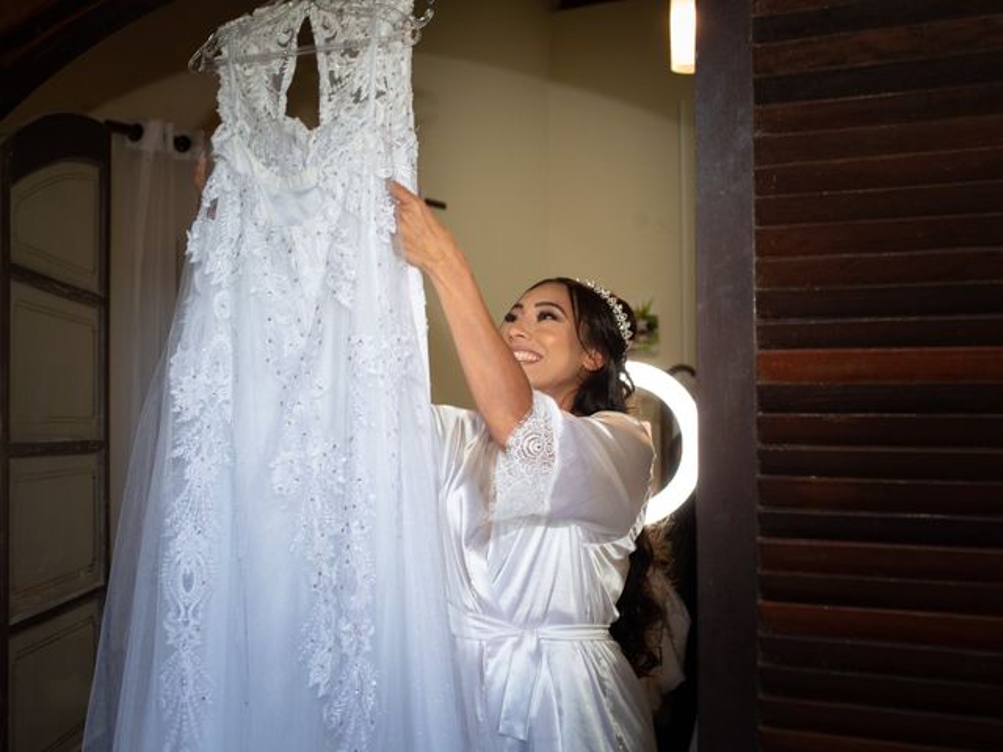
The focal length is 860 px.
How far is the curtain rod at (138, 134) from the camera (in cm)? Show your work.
Endpoints: (104, 125), (193, 146)
True size ~ 30.6 cm
Size in the image = sqrt((193 - 104)**2 + (146 - 125)**2) = 91 px
Depth = focal length * true size / size in the image = 860 * 30.6 / 91 = 289.2 cm
